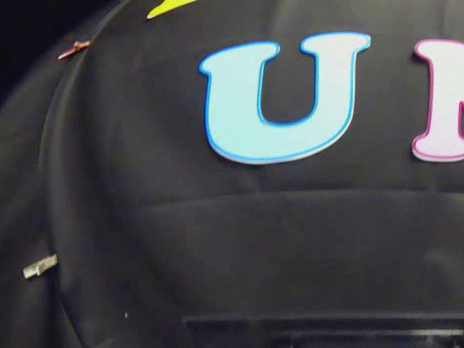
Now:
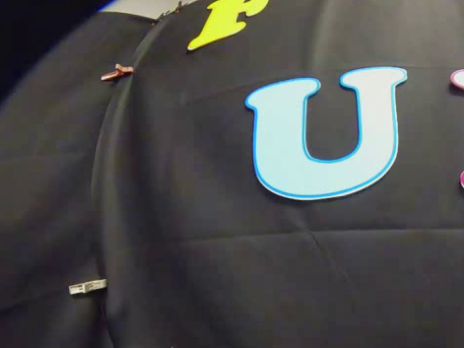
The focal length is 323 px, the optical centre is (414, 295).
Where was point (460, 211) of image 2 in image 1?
[409, 174]
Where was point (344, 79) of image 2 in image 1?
[305, 44]
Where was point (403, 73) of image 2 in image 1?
[367, 40]
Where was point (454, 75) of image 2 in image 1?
[418, 44]
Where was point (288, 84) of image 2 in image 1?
[245, 48]
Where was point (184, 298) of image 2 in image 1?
[138, 265]
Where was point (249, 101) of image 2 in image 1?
[204, 66]
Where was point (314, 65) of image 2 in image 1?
[276, 29]
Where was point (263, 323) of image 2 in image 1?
[217, 285]
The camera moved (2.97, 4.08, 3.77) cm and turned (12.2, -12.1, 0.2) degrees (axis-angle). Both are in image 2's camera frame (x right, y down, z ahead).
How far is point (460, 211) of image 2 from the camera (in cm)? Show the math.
Match in image 1: (409, 174)
Lens distortion: too large to triangulate
Depth: about 55.6 cm
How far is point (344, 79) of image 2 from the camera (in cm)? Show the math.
Match in image 1: (305, 44)
Lens distortion: too large to triangulate
Depth: about 47.8 cm
